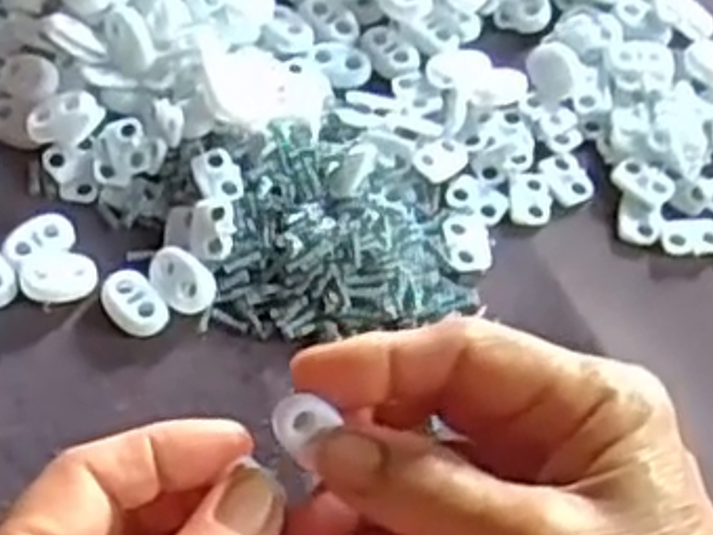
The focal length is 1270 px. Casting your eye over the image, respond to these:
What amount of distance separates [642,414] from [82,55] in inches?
8.31

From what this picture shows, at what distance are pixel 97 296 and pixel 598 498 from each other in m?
0.161

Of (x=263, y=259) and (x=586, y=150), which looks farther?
(x=586, y=150)

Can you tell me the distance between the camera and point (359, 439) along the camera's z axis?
0.296 metres

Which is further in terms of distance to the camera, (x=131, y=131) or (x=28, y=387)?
(x=131, y=131)

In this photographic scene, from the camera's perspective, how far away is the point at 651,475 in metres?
0.276

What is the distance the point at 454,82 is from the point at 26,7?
0.459 feet

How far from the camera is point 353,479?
29.3cm

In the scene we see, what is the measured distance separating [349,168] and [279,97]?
0.038m

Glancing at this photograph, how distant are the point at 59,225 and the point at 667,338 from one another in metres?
0.182

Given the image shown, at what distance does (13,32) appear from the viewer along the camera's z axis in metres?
0.401

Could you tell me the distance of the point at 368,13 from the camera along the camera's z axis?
0.429 metres

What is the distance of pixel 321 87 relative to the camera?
1.344 feet

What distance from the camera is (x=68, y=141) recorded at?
1.274 feet

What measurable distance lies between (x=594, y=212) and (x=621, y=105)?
0.041 metres

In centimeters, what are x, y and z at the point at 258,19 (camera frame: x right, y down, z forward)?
(-3.2, -8.1, 41.6)

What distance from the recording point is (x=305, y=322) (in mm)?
366

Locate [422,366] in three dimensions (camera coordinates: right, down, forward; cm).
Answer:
(1.5, 2.3, 29.4)

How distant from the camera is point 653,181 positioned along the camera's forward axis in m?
0.403

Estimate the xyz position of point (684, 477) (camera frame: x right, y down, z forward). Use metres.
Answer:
(0.071, 0.046, 0.281)
